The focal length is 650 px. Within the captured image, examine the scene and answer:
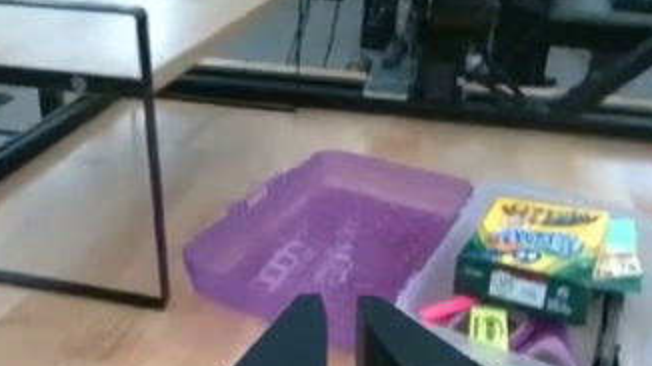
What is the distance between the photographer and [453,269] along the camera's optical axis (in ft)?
1.312

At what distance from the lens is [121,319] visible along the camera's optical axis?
372mm

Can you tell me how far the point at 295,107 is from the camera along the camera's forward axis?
0.757 metres

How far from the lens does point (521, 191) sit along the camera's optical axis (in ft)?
1.595

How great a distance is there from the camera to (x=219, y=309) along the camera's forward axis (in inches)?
15.32

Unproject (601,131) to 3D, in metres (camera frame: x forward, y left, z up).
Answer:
(0.714, -0.292, 0.055)

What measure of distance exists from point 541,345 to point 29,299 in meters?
0.302

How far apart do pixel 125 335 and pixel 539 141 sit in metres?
0.491

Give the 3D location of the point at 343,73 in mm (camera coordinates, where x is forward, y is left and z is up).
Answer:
(826, -19, 137)

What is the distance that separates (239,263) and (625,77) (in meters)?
0.484

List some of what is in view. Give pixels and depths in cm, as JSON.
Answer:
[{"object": "black pen", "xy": [605, 335], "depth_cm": 37.2}, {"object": "green-yellow crayon box", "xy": [541, 239], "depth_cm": 39.5}]

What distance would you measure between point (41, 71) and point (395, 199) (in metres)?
0.294

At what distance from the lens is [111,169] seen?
56.6 cm

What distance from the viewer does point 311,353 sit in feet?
0.266

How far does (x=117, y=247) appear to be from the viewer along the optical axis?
1.463ft

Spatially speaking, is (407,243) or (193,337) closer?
(193,337)

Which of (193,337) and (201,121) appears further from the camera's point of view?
(201,121)

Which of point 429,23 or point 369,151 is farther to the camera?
point 429,23
